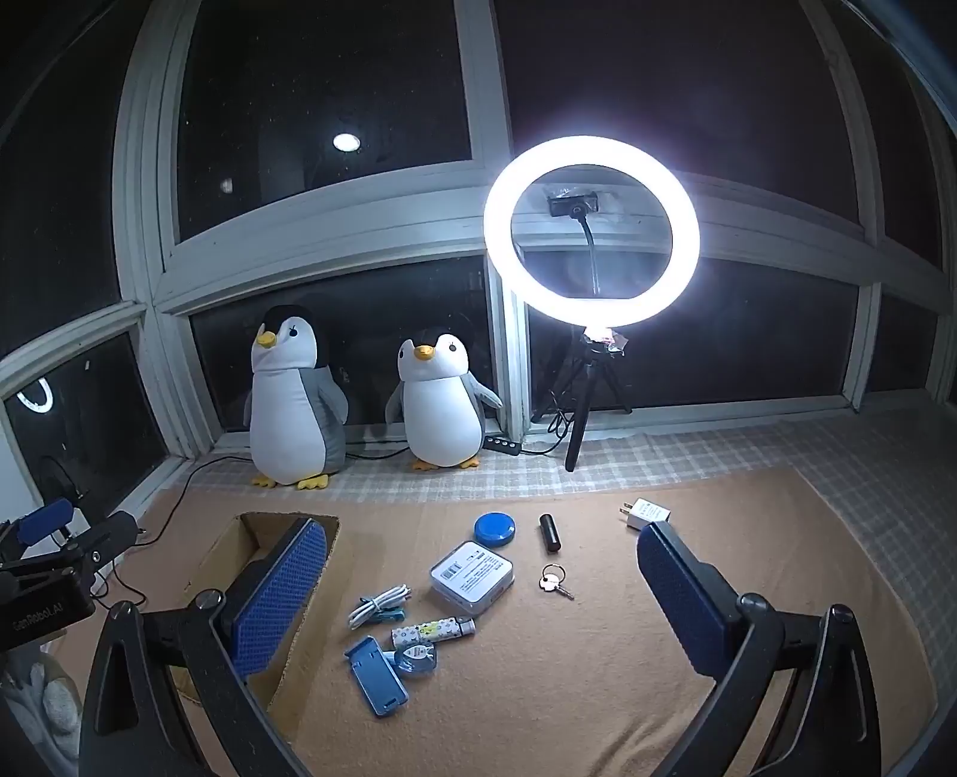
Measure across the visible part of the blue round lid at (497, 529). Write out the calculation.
Real size: about 4.9 cm
Edges: (474, 529), (515, 529)
Apparent size = 515 - 474 = 41 px
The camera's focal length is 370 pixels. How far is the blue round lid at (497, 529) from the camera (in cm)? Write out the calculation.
Distance from the camera = focal length * real size / apparent size = 370 * 4.9 / 41 = 44.2 cm
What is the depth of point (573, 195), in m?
0.42
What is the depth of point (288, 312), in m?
0.53
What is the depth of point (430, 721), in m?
0.23
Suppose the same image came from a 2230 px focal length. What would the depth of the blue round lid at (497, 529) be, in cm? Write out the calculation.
Distance from the camera = focal length * real size / apparent size = 2230 * 4.9 / 41 = 266.5 cm
